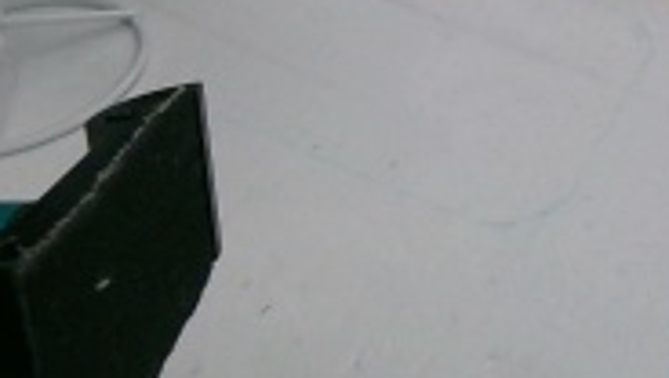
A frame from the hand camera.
Report the depth difference of the spot at column 423, row 59 with respect to the spot at column 525, row 358. ~12.4 centimeters
How much distance separates the camera from the spot at column 158, row 278? ~8.7 centimeters
Is the spot at column 459, row 67 nearer the camera than the spot at column 496, row 365, or is it the reverse? the spot at column 496, row 365
how far is the spot at column 158, row 278 from the spot at column 376, row 56 in real life ~33.4 centimeters
Is the spot at column 376, row 56 further away from the camera than the spot at column 507, row 169? yes
